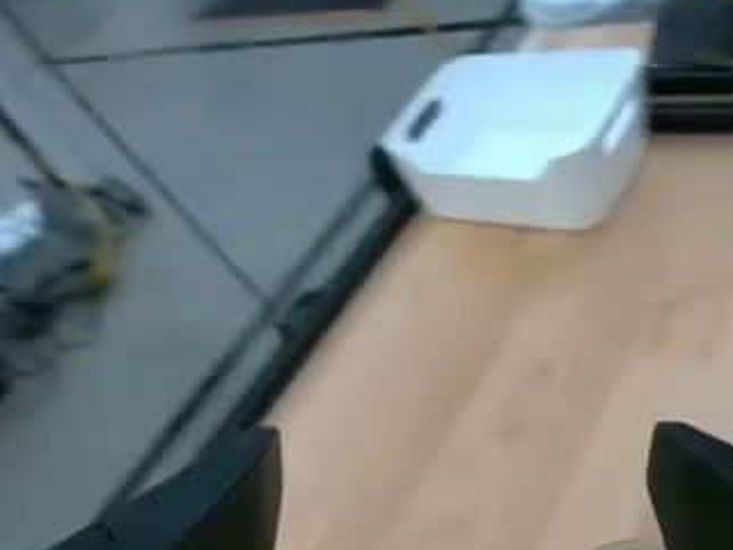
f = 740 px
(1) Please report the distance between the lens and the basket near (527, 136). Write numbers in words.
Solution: sixty-eight centimetres
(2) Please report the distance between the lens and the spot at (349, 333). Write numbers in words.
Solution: sixty-two centimetres
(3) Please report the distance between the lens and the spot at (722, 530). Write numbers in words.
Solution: eight centimetres
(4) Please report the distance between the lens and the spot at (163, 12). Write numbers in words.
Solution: four hundred sixty-six centimetres
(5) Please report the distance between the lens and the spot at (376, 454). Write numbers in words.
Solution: fifty-one centimetres
